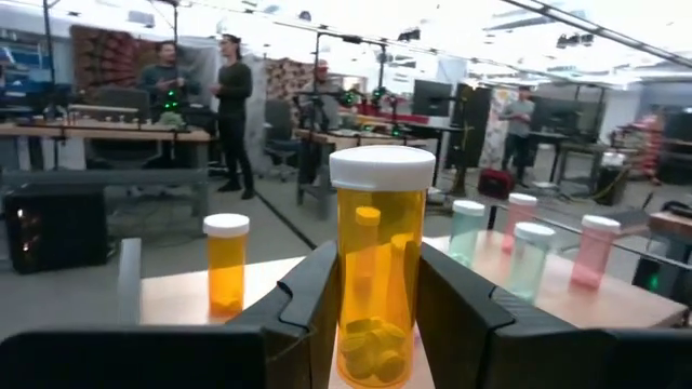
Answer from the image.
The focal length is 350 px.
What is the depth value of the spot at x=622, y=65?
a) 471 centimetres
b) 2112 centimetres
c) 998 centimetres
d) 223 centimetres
a
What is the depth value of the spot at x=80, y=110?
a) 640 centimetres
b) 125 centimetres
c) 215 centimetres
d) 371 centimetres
c
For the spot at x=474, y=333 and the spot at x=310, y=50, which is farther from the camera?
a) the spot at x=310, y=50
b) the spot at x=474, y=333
a
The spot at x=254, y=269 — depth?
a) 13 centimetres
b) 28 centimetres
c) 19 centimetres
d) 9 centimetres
b
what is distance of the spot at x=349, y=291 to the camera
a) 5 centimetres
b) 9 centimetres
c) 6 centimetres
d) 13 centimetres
b
